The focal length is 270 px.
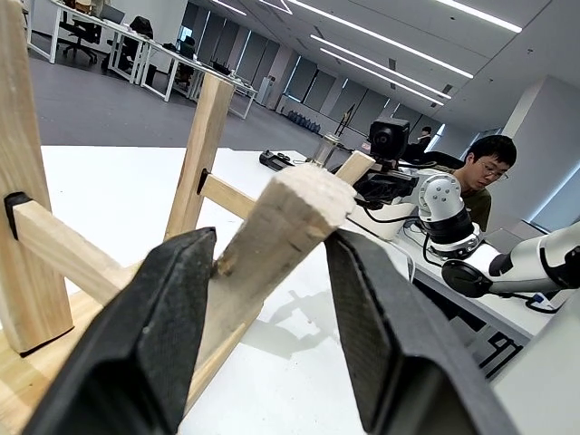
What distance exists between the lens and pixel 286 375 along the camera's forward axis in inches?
12.03

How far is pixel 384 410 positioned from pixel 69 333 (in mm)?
253

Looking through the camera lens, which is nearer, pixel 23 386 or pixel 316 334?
pixel 23 386

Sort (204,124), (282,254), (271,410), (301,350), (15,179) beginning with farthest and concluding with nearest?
(301,350), (271,410), (204,124), (15,179), (282,254)

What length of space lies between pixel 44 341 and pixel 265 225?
0.716 feet

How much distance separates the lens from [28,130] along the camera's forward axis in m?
0.135

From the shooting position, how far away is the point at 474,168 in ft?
3.812

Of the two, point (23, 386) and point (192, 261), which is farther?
point (23, 386)

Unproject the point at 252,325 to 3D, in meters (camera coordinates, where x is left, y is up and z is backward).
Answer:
(0.043, -0.125, -0.347)

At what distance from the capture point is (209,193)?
0.234 m

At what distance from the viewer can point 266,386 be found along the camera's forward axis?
284 millimetres

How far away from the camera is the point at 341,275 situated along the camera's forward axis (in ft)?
0.289

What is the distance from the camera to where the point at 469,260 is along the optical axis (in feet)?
1.539

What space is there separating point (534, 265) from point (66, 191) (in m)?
0.683

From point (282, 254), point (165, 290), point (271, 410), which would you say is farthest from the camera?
point (271, 410)

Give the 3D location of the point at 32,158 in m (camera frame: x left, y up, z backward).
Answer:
(0.134, 0.036, -0.144)

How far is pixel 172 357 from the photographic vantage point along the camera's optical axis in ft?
0.217

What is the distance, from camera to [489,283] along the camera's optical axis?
1.473 feet

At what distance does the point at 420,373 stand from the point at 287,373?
28.7 cm

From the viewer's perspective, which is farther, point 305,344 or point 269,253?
point 305,344

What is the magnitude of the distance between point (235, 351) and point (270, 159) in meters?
0.761

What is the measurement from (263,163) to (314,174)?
0.914 metres

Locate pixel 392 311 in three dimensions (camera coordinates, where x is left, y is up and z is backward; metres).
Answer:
(-0.024, -0.019, -0.061)
